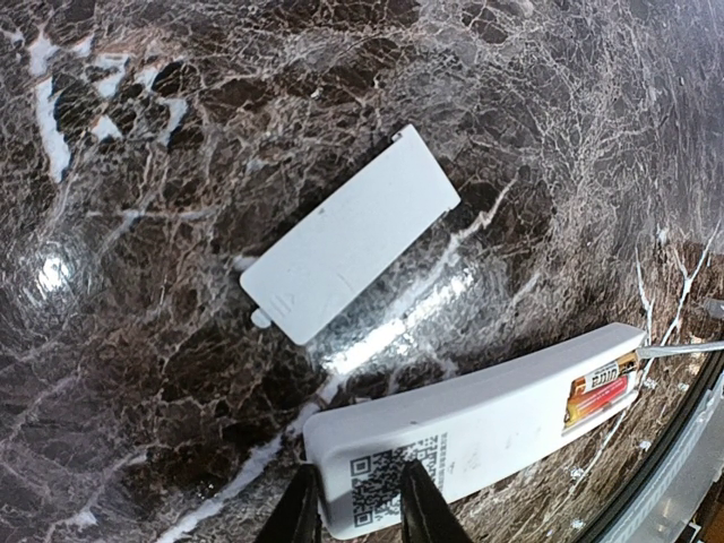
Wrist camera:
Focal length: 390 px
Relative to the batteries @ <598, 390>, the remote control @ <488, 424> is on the left in the image.
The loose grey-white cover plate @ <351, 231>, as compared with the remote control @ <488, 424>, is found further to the left in the image.
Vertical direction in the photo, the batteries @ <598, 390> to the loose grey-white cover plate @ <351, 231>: up.
